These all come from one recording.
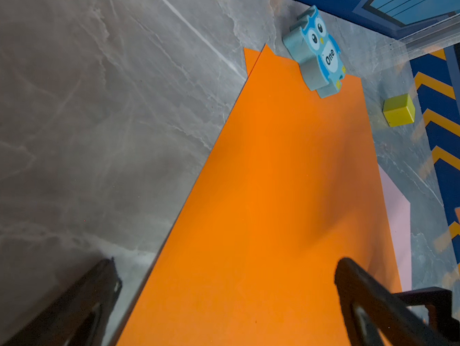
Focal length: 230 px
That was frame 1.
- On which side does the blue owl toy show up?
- Right
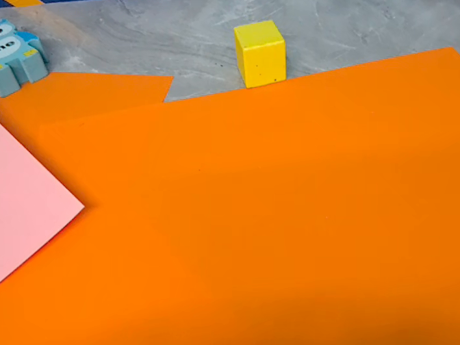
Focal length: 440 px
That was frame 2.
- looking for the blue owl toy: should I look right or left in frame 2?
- Left
